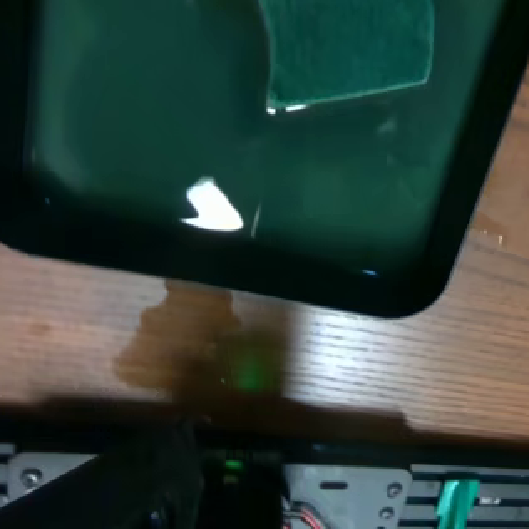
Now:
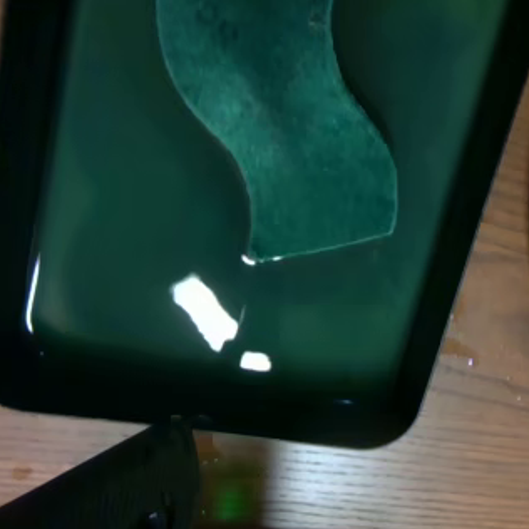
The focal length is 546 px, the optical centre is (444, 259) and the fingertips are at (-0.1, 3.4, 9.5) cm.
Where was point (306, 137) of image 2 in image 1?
out of view
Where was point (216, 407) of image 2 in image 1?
[233, 267]
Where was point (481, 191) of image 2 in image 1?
[526, 40]
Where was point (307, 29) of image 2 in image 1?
out of view
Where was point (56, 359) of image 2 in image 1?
[62, 211]
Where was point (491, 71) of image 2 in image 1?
out of view
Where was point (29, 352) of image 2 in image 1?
[34, 197]
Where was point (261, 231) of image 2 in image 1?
[282, 72]
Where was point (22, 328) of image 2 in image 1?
[25, 170]
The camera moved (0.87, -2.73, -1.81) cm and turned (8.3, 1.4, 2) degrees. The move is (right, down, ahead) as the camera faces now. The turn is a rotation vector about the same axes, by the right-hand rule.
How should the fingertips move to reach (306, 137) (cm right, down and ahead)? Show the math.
Same point in image 1: out of view, so can't triangulate
Depth by eye ≈ 22.6 cm
Right of the camera = (x - centre x) * depth / focal length = (306 - 444) * 22.6 / 546 = -5.7 cm
Down from the camera = (y - centre y) * depth / focal length = (137 - 259) * 22.6 / 546 = -5.0 cm
From the fingertips = (right, down, depth) - fingertips = (-5.7, -5.0, 22.6) - (-0.1, 3.4, 9.5) = (-5.6, -8.4, 13.1) cm
If I closed now, would that point be between the fingertips? no
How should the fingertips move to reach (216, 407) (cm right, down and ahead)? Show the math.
Same point in image 1: (233, 267)
Lens distortion: small
Without the rotation = (233, 267) rotated by (-8.3, -1.4, -2) degrees = (216, 355)
Parallax in y = 355 - 407 = -52 px
Pixels from centre = 355 - 259 = 96 px
Depth = (focal length * move down - pixels from centre * move ahead) / parallax = (546 * (-2.73) - 96 * (-1.81)) / (-52) = (-1490.58 - (-173.76)) / (-52) = -1316.82 / (-52) = 25.3 cm
Right of the camera = (x - centre x) * depth / focal length = (216 - 444) * 25.3 / 546 = -10.6 cm
Down from the camera = (y - centre y) * depth / focal length = (407 - 259) * 25.3 / 546 = 6.9 cm
From the fingertips = (right, down, depth) - fingertips = (-10.6, 6.9, 25.3) - (-0.1, 3.4, 9.5) = (-10.5, 3.5, 15.8) cm
If I closed now, would that point be between the fingertips? no
